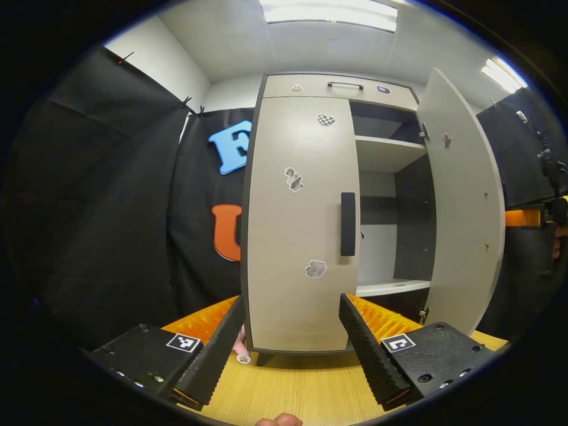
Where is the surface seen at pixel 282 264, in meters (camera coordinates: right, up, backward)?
(-0.004, -0.119, -0.373)

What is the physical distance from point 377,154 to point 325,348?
1.988 ft

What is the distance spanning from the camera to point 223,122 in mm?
934

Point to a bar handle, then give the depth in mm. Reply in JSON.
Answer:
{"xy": [345, 84], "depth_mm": 413}

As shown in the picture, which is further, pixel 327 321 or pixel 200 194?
pixel 200 194

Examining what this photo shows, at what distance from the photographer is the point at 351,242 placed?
333mm

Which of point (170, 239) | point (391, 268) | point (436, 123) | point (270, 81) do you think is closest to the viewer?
point (436, 123)

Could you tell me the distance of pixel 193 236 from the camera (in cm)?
83.5

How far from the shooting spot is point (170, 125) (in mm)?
740

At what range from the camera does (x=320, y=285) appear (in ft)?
1.189

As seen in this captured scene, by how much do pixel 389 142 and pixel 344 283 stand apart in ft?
1.297

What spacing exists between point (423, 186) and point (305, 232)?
0.383m

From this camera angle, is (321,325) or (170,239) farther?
(170,239)

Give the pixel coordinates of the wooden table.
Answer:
(299,384)

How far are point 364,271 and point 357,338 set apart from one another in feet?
1.969

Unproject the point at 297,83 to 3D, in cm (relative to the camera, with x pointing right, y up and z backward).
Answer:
(2.9, 42.4, -42.5)

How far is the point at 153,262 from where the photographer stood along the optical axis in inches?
26.37

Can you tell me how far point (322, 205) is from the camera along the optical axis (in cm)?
37.8

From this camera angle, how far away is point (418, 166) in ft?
1.459
